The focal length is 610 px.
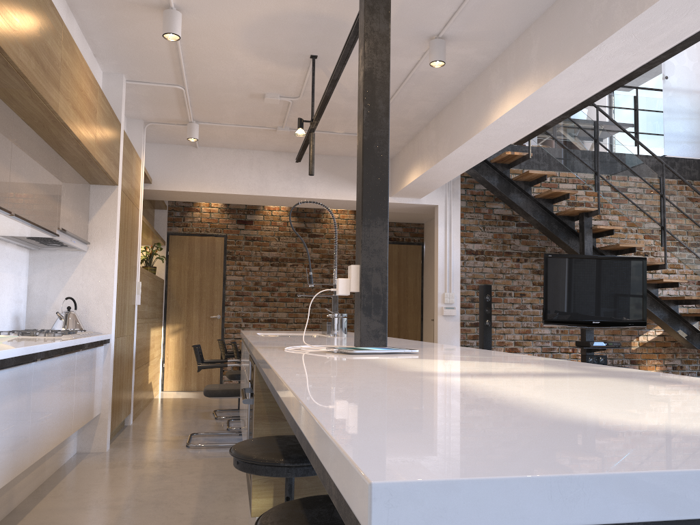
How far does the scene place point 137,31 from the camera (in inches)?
156

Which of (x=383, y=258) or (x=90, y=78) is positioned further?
(x=90, y=78)

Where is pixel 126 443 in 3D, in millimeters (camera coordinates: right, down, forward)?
(-1762, 1354, 4786)

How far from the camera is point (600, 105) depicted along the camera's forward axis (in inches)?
306

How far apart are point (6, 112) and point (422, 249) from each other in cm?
665

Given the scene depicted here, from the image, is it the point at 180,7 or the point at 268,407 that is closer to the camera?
the point at 268,407

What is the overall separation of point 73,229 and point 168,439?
1904 mm

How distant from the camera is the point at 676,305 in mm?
7069

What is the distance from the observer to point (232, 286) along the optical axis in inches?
329

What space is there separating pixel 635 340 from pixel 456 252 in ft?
8.39

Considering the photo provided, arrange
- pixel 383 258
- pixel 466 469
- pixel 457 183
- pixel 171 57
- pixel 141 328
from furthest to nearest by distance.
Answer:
pixel 457 183 → pixel 141 328 → pixel 171 57 → pixel 383 258 → pixel 466 469

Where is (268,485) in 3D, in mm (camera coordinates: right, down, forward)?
(-299, 783, 2220)

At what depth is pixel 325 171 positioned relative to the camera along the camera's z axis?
6.92 metres

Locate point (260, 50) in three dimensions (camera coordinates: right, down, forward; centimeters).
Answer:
(-62, -155, 423)

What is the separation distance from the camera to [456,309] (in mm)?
7067

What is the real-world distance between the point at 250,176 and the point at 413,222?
2965 mm

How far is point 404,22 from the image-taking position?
3806 mm

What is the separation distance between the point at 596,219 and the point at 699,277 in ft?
5.29

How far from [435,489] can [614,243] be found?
789 cm

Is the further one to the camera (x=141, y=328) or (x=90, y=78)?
(x=141, y=328)

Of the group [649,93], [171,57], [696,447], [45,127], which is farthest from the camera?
[649,93]

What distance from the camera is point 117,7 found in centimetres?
367

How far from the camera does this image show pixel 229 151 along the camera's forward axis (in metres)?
6.72
